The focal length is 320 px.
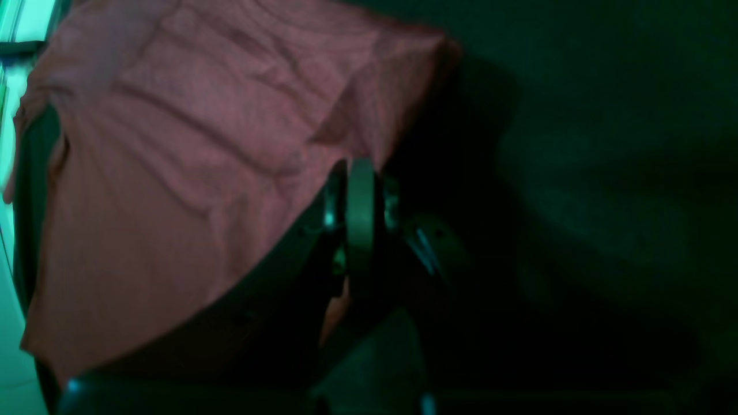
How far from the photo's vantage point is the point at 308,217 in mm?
86

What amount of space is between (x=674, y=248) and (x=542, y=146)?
5.2cm

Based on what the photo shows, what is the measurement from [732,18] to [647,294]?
8.6 centimetres

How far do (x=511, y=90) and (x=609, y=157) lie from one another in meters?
0.041

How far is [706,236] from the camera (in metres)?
0.095

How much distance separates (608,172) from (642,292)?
42mm

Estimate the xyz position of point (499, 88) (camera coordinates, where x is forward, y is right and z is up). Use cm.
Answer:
(12.3, 5.0, 4.7)

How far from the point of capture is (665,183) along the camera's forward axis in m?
0.099

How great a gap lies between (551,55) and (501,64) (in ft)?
0.056

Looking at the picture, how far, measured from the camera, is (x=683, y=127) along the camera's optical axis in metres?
0.096

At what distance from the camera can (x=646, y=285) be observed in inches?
4.09

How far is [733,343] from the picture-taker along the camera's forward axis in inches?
3.69

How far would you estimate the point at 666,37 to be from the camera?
9.6 centimetres

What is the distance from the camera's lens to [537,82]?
0.381ft

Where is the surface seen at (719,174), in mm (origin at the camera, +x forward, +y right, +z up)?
(93, 104, 10)

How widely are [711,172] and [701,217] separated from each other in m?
0.014

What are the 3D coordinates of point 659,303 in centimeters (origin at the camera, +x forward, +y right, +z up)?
(10.2, 9.5, -3.1)

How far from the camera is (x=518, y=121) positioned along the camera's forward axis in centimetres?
12.0
